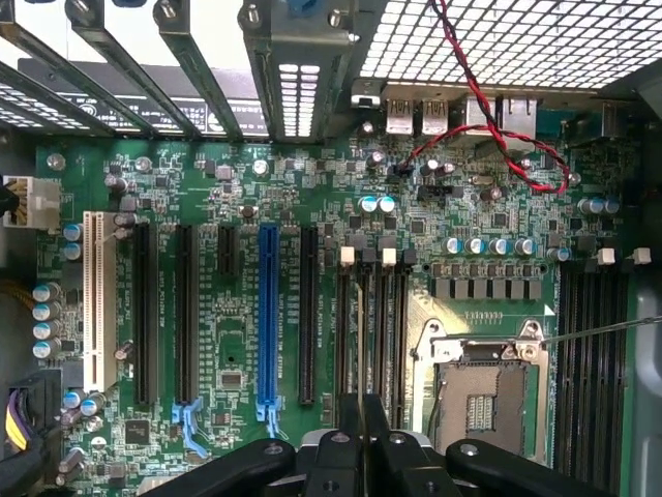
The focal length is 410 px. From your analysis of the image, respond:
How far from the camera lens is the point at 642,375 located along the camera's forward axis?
0.746ft

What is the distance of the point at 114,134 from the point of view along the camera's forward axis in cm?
20.0

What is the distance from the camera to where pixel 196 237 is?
0.205 metres

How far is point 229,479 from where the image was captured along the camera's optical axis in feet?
0.260

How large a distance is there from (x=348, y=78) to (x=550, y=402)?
20.5cm

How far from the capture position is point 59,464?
200 millimetres

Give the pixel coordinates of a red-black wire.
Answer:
(500, 139)

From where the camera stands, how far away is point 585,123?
0.209 m

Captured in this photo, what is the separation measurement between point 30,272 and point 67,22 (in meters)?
0.144

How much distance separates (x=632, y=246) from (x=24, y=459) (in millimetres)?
308

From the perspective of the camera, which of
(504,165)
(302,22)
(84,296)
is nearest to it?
(302,22)

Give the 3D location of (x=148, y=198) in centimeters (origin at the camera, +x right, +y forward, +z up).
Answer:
(-9.2, 20.6, 2.8)

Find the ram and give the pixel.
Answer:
(362, 343)

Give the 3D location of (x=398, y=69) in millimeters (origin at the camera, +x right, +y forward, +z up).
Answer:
(28, 168, 76)

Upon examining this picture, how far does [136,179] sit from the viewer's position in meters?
0.205

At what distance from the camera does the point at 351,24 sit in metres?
0.103

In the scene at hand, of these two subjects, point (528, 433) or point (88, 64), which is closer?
point (88, 64)

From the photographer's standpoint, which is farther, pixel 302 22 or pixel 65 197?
pixel 65 197

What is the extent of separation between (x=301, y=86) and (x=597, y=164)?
7.25 inches
